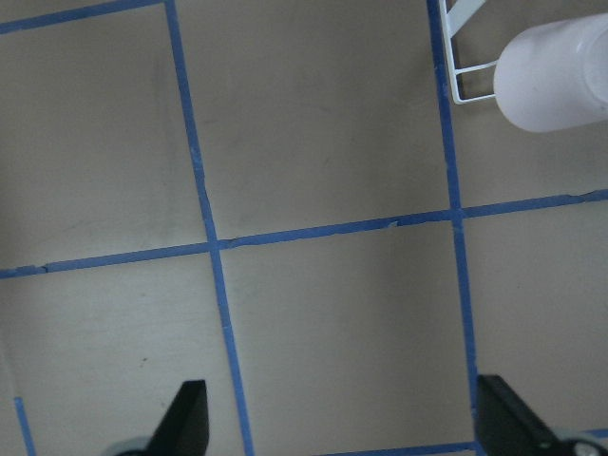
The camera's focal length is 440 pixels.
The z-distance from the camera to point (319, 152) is 42.0 centimeters.
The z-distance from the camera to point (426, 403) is 44.9 centimeters.
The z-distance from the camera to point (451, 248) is 42.4 centimeters.
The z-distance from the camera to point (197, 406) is 13.3 centimeters.
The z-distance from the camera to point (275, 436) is 46.6 centimeters.
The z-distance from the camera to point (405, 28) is 39.7 centimeters.
